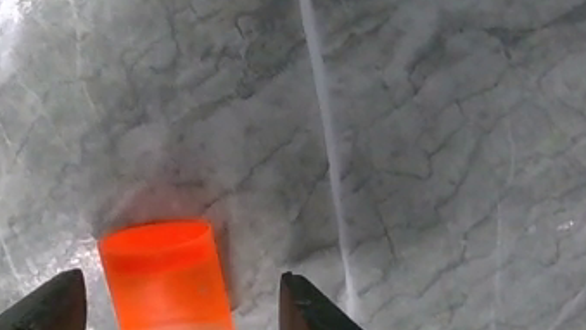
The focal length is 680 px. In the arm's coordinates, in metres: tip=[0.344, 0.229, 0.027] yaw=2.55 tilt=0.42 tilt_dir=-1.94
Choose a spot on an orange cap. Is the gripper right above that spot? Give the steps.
Orange cap: at (165, 280)
Spot straight below the gripper: (179, 294)
Offset right in the image ≈ -0.003 m
Offset up in the image ≈ 0.003 m
Image right, in the arm's axes = (cos(yaw), sin(yaw)) = (cos(2.55), sin(2.55)) = (-0.830, 0.558)
Image up, in the arm's axes = (-sin(yaw), cos(yaw)) = (-0.558, -0.830)
Move = offset right × image right + offset up × image up = -0.003 × (-0.830, 0.558) + 0.003 × (-0.558, -0.830) = (0.001, -0.004) m
New position = tip + move = (0.344, 0.229) + (0.001, -0.004) = (0.345, 0.225) m
Distance to move = √(0.001² + (-0.004)²) = 0.004 m
Lined up (within 0.02 m)? 0.004 < 0.02, so yes
